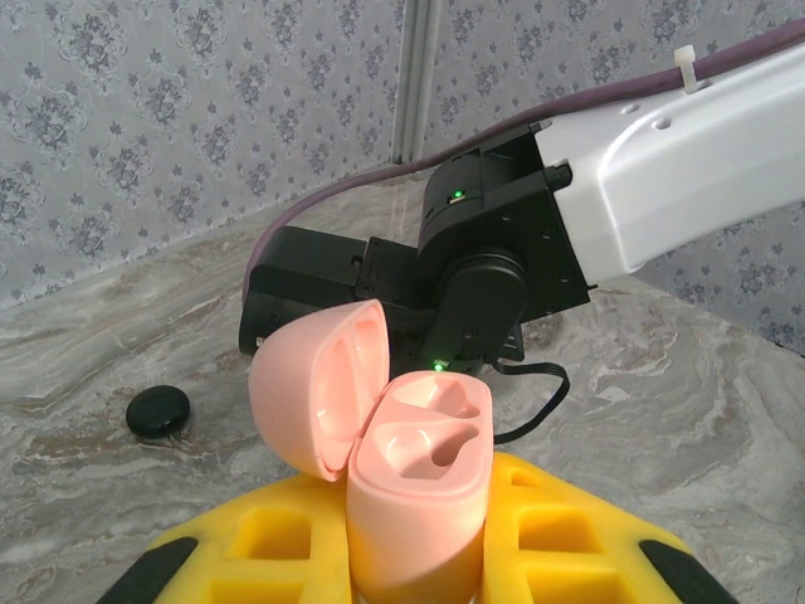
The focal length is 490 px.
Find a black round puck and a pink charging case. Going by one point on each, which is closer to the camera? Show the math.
Black round puck: at (157, 412), depth ≈ 40.4 cm
Pink charging case: at (411, 437), depth ≈ 7.5 cm
Depths: 7.5 < 40.4
Answer: pink charging case
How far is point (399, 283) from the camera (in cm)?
21.7
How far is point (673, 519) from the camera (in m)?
0.401
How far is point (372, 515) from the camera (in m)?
0.064
